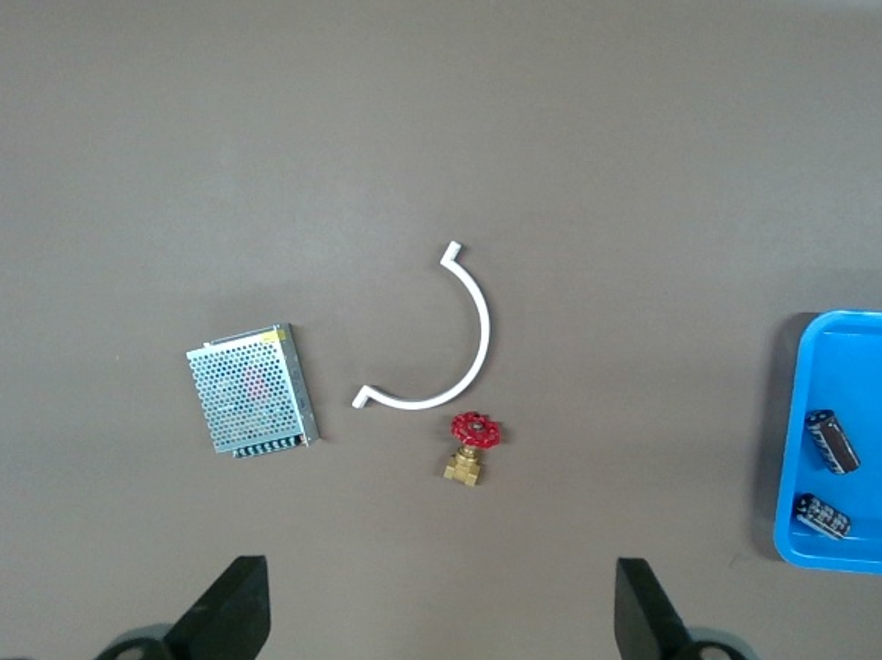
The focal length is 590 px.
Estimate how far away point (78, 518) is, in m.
0.672
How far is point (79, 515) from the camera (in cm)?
67.1
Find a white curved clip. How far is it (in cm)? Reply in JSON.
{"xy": [448, 261], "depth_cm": 58.6}
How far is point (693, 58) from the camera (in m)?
0.568
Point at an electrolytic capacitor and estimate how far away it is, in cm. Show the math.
Location: (829, 437)
Opposite edges: (815, 411), (848, 471)
Apparent span = sqrt((848 - 815)^2 + (471 - 411)^2) = 68 px
Actual span: about 6.7 cm
Distance from the camera = focal length * actual span / apparent span = 590 * 6.7 / 68 = 58.1 cm
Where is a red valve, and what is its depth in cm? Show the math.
Location: (471, 428)
Opposite edges: (451, 430), (500, 430)
Apparent span = 500 - 451 = 49 px
Actual span: about 5.0 cm
Distance from the camera = focal length * actual span / apparent span = 590 * 5.0 / 49 = 60.2 cm
